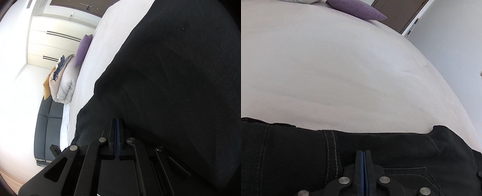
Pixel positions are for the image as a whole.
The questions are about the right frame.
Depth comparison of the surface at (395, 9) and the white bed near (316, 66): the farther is the surface at (395, 9).
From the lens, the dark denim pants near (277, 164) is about 3.5 inches away.
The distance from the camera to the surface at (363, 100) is 8.8 inches.
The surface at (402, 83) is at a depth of 13.6 inches.
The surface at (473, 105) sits 43.9 inches from the camera.
